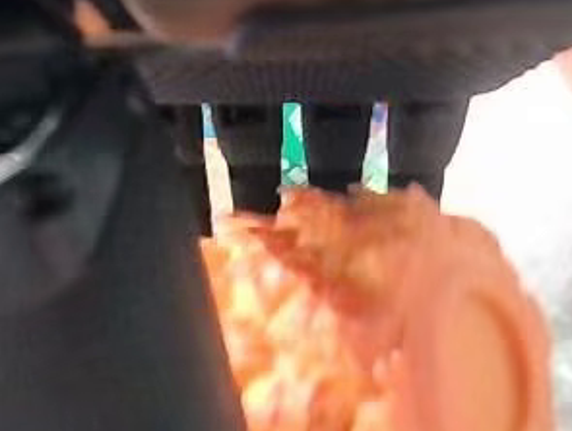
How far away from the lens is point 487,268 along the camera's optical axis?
11.0cm

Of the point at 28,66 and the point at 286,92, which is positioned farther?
the point at 286,92

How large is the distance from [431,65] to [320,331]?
1.81 inches

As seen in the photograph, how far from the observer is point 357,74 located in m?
0.073

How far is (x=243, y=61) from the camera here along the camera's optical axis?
0.211 ft

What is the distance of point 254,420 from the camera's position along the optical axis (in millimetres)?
90

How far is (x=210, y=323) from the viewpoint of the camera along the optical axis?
0.064 metres

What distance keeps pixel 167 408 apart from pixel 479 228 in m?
0.078

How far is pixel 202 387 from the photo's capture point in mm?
61

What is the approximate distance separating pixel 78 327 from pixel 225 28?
30 mm

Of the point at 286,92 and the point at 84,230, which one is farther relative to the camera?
the point at 286,92

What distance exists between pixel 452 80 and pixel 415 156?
4.5 centimetres

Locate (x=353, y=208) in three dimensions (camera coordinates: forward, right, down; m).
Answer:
(0.111, 0.013, -0.001)

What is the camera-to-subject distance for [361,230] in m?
0.106

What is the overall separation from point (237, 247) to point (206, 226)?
0.41 inches

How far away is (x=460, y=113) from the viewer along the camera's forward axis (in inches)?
4.40

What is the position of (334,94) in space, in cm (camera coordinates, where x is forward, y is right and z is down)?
(7.9, 0.6, -1.6)

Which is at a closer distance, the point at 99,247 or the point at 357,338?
the point at 99,247

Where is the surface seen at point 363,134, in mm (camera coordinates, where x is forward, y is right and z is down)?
(120, 15, -16)

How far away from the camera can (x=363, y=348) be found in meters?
0.094
